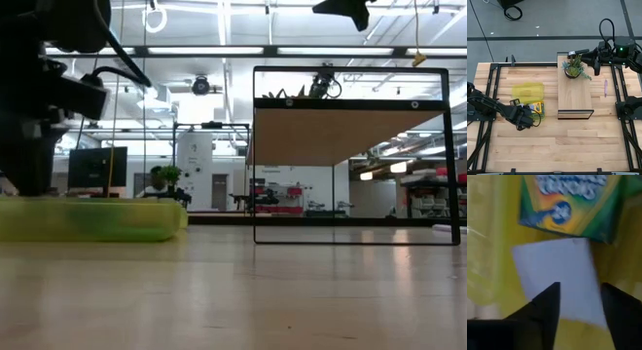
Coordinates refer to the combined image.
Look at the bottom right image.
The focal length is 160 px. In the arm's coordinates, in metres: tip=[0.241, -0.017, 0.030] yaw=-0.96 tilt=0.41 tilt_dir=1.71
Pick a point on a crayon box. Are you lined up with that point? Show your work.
Crayon box: at (572, 202)
Going straight down, the gripper lands at: (587, 286)
Offset right in the image ≈ -0.009 m
Offset up in the image ≈ 0.060 m
Image right, in the arm's axes = (cos(yaw), sin(yaw)) = (cos(-0.96), sin(-0.96)) = (0.574, -0.819)
Image up, in the arm's axes = (-sin(yaw), cos(yaw)) = (0.819, 0.574)
Move = offset right · image right + offset up · image up = -0.009 · (0.574, -0.819) + 0.060 · (0.819, 0.574) = (0.044, 0.042) m
Target = tip + move = (0.241, -0.017) + (0.044, 0.042) = (0.285, 0.025) m
Length of the move = √(0.044² + 0.042²) = 0.061 m
Lined up (within 0.02 m)? 0.061 ≥ 0.02, so no
